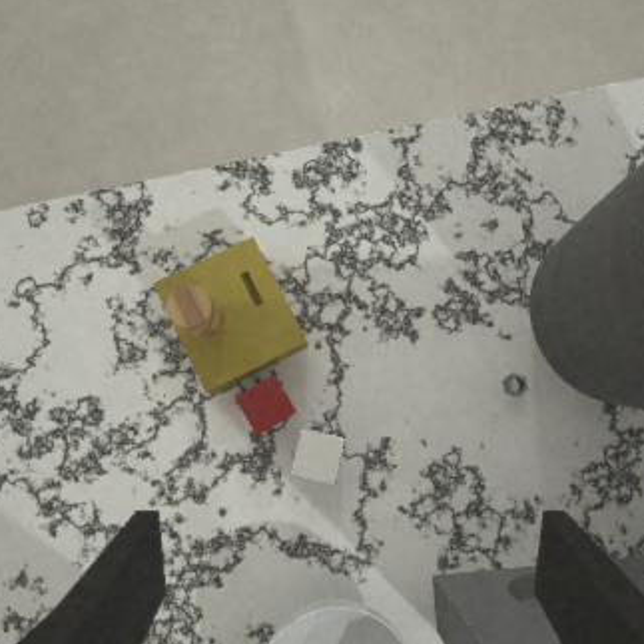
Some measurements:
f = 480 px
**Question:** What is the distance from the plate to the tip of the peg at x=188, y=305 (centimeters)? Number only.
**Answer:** 3.9

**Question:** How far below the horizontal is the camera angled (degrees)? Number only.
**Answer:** 80

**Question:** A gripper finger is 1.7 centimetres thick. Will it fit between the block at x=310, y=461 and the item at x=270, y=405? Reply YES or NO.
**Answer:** NO.

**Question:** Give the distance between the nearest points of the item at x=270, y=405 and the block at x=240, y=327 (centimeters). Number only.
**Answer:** 0.7

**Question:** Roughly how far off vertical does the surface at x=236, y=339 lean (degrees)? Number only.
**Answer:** 90

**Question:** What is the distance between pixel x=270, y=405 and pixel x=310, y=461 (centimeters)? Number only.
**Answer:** 3.8

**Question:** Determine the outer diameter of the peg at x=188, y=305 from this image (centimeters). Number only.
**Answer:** 2.1

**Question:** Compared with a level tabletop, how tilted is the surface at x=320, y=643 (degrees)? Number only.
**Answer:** 0

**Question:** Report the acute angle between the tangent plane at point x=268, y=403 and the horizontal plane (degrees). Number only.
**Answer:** 0

